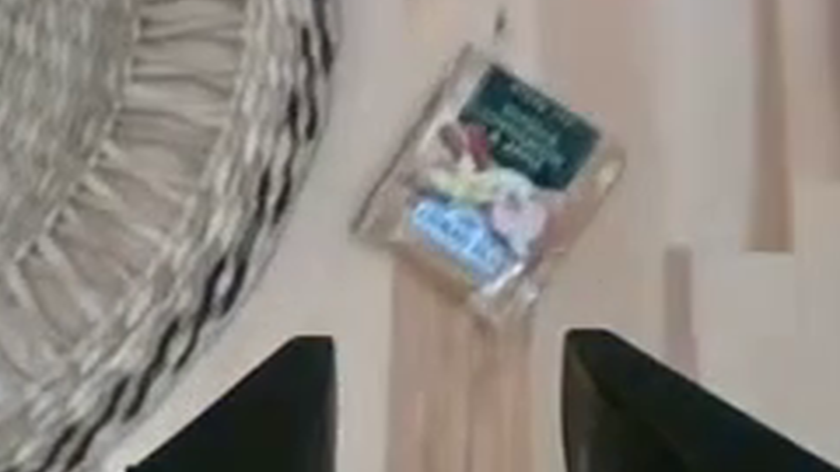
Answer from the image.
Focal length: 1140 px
> Any idea how wide the tan tea packet at pixel [481, 204] is?
6.4 centimetres wide.
> What is the depth value of the tan tea packet at pixel [481, 204]?
Maybe 37.4 centimetres.
